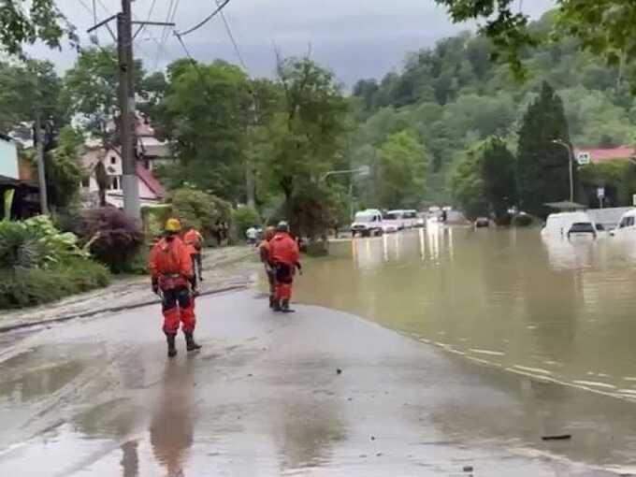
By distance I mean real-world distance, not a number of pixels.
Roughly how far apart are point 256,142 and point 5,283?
28.9 meters

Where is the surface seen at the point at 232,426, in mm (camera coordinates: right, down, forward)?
(-705, 1552, 9289)

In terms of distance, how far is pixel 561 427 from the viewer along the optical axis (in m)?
9.01

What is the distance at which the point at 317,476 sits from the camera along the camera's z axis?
293 inches

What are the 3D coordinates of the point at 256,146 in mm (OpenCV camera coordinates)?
(-2739, -4120, 50438)

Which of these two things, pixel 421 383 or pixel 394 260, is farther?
pixel 394 260

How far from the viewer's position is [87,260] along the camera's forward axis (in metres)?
29.5

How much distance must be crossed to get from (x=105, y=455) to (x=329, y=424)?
6.31 ft

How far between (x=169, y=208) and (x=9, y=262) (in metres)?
22.6

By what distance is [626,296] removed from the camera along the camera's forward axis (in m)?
21.6

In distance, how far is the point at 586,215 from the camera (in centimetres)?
6938

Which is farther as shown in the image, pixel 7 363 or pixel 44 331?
pixel 44 331

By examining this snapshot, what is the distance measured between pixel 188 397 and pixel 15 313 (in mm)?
11452

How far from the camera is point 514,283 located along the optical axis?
26.3 meters

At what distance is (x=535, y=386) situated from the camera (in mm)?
11320

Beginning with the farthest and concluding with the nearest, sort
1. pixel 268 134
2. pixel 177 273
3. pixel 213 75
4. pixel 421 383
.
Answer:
pixel 213 75, pixel 268 134, pixel 177 273, pixel 421 383

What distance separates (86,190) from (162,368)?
57.1 meters

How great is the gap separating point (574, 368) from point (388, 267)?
22.1 m

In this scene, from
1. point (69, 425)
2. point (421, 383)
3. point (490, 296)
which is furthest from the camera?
point (490, 296)

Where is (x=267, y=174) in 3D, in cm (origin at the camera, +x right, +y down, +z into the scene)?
(-218, -279, 4909)

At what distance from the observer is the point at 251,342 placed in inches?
610

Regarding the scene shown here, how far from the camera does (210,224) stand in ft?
174

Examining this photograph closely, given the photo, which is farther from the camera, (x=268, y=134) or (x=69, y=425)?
(x=268, y=134)
